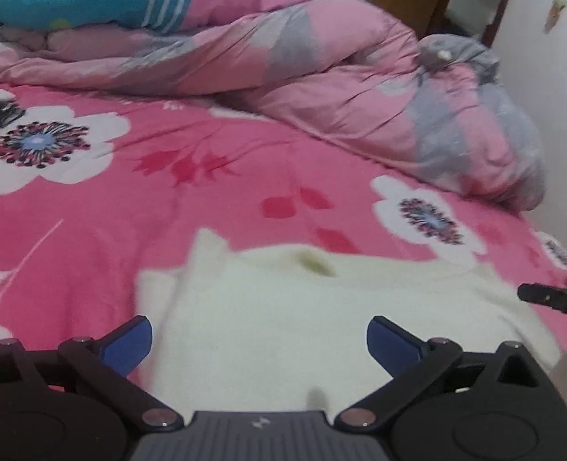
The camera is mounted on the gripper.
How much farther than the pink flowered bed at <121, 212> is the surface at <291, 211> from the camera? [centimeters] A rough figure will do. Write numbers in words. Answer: Eleven centimetres.
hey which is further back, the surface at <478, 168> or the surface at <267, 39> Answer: The surface at <478, 168>.
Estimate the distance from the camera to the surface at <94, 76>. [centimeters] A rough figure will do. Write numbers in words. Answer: Forty-five centimetres.
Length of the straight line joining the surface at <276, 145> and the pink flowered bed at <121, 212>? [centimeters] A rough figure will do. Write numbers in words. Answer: Thirty-one centimetres.
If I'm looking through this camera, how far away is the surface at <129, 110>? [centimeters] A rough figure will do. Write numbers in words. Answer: Forty-six centimetres.
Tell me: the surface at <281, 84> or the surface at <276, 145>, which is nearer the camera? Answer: The surface at <276, 145>.
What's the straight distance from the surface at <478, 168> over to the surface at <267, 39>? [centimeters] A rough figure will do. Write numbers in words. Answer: Fifty-two centimetres.
